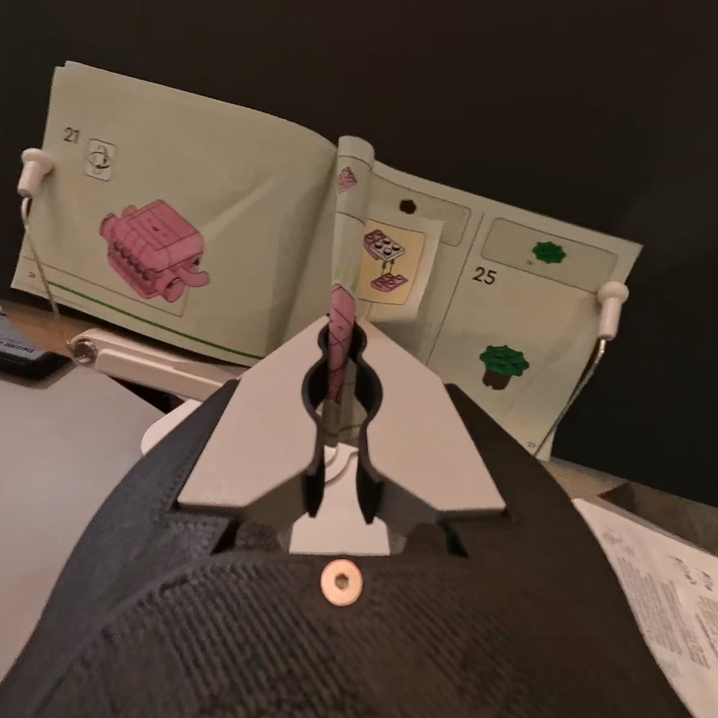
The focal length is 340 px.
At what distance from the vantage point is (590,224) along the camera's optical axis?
0.484ft

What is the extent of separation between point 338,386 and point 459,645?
83mm

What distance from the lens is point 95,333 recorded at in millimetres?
145

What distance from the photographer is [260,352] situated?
0.503ft

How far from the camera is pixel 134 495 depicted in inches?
2.54

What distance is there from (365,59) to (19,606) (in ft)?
1.036

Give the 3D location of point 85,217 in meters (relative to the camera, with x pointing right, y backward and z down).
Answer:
(-0.124, -0.145, -0.064)

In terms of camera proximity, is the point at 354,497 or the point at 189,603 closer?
the point at 189,603

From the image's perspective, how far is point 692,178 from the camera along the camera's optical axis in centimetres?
14.3

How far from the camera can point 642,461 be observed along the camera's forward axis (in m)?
0.169

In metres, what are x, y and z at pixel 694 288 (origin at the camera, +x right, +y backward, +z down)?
(0.145, -0.154, -0.031)

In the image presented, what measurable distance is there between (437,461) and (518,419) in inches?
4.17

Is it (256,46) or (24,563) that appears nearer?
(256,46)

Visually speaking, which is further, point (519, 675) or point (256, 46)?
point (256, 46)

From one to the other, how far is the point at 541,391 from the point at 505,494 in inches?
4.31

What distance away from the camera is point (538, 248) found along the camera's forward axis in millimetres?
149

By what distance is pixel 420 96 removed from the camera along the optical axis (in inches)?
5.35

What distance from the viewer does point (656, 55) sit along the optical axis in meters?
0.133

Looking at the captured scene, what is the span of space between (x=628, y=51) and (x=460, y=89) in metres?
0.064

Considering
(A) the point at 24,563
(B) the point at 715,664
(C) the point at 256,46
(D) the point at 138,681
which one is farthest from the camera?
(B) the point at 715,664

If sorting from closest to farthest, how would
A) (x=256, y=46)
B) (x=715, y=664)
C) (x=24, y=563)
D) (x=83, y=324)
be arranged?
1. (x=256, y=46)
2. (x=83, y=324)
3. (x=24, y=563)
4. (x=715, y=664)

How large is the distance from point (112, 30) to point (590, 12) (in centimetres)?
19.0

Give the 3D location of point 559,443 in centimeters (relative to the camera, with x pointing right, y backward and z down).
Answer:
(9.4, -16.7, 3.9)
